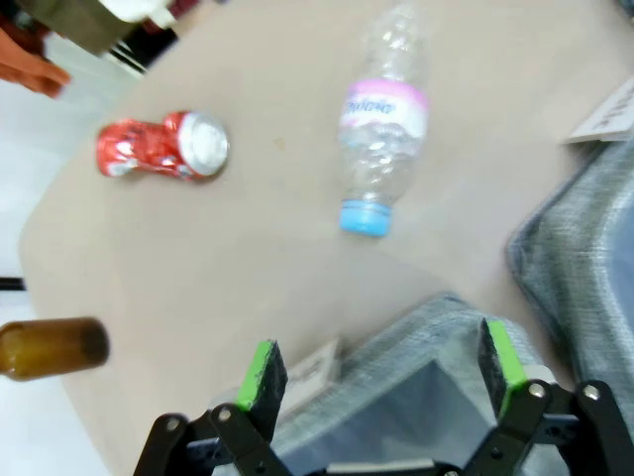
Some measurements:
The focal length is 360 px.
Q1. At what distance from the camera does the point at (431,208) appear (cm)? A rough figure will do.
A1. 25 cm

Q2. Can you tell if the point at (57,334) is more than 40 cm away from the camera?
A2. no

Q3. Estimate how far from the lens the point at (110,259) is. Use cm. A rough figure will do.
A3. 32 cm

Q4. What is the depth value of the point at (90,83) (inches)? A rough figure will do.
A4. 43 in

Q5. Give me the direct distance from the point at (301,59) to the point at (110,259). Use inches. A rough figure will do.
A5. 10 in

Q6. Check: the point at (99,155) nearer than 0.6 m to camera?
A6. yes

